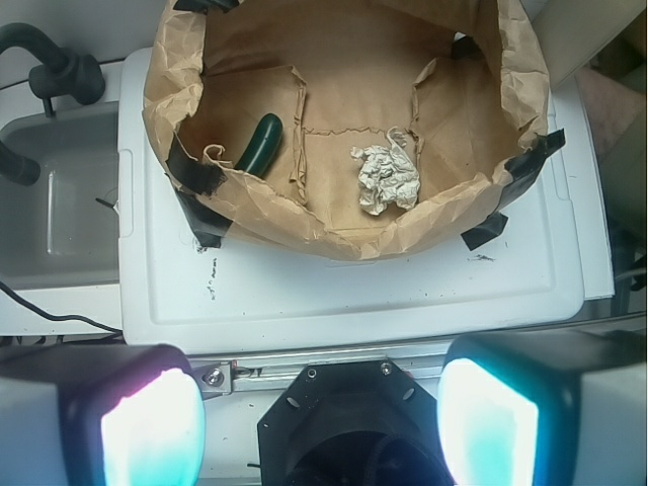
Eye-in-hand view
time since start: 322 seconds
Q1. Estimate the true distance between the grey sink at (x=55, y=193) and the white paper at (x=386, y=177). I need it in mm.
A1. Around 396 millimetres

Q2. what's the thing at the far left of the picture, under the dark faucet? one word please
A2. sink

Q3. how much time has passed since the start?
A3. 322 seconds

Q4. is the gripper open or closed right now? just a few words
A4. it's open

Q5. How far away from the viewer does the white board at (x=354, y=294) sit? I need it in mm.
A5. Around 291 millimetres

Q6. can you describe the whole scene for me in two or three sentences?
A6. a brown paper bag, held with black tape, sits open on a white surface with a dark green, cucumber-like object and a crumpled piece of whitish paper inside. a grey sink with a dark faucet is on the left. two gripper fingers with glowing pinkish and bluish-white tips show at the bottom.

